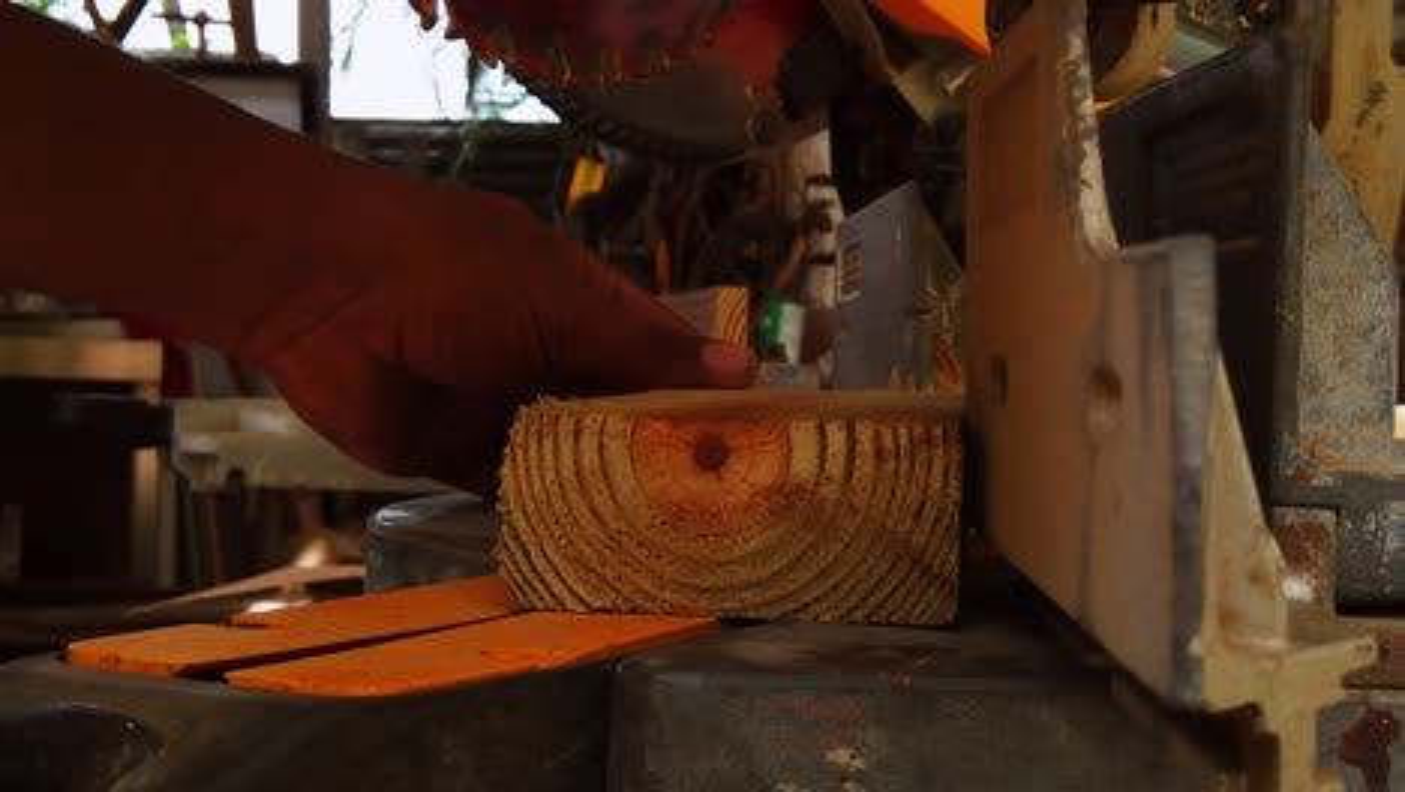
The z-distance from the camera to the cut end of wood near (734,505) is 43 centimetres.
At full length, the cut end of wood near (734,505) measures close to 9 centimetres.
